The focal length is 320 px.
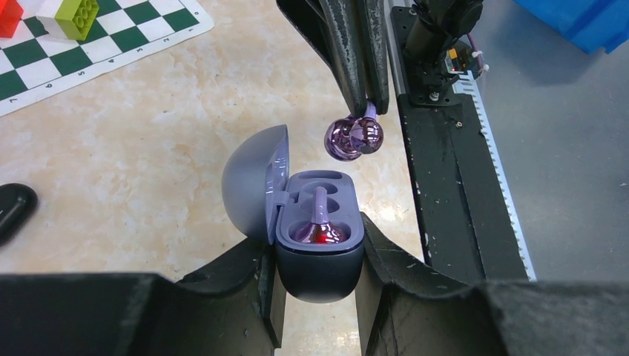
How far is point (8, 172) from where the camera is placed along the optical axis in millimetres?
330

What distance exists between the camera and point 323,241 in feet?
0.297

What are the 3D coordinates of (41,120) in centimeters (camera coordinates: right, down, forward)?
(-31.5, -6.5, 35.9)

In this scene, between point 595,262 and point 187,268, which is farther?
point 595,262

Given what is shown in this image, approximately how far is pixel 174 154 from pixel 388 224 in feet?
0.852

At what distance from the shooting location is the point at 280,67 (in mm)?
446

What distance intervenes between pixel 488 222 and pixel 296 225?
362 mm

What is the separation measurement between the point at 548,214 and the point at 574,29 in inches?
14.21

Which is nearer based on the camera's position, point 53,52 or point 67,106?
point 67,106

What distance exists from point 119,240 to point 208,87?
0.689 feet

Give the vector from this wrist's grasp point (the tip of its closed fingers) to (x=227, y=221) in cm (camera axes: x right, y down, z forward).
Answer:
(-10.0, 2.7, 19.6)

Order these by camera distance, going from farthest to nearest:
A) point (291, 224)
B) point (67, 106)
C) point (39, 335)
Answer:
point (67, 106)
point (291, 224)
point (39, 335)

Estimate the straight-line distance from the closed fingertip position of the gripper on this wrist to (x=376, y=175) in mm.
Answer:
260

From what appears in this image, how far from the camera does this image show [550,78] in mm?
520

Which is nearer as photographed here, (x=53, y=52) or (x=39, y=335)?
(x=39, y=335)

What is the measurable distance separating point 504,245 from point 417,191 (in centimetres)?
11.8

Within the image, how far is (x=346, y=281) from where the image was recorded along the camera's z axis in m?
0.092

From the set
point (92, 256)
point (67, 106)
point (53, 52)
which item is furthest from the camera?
point (53, 52)

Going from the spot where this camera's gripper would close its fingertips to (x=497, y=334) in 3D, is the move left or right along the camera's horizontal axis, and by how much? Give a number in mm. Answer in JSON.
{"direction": "right", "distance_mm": 20}

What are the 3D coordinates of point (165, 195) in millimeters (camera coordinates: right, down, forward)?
(-167, 19, 346)

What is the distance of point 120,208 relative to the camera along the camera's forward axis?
1.092ft

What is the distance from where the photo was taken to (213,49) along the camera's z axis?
441 mm

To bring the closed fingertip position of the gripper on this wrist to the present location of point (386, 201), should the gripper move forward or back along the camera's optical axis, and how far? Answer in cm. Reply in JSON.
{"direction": "forward", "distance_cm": 23.6}

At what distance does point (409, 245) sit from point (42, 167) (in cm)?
40.9

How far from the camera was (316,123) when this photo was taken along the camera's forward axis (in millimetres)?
417

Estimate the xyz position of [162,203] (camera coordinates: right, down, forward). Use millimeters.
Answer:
(-168, 27, 342)

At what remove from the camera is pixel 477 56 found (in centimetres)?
51.0
